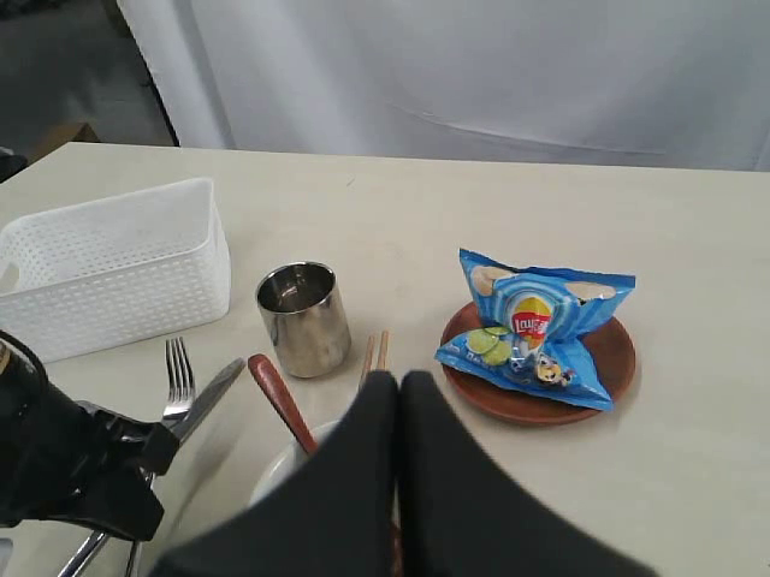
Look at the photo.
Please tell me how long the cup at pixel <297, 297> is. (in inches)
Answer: ~3.8 inches
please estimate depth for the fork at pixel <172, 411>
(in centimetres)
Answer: ~49.1 centimetres
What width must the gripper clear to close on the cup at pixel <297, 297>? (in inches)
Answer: ~2.5 inches
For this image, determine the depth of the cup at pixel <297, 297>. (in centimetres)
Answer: ~52.2 centimetres
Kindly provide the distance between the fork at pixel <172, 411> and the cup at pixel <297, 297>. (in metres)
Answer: ~0.138 metres
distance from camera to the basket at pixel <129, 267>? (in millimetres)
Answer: ~533 millimetres
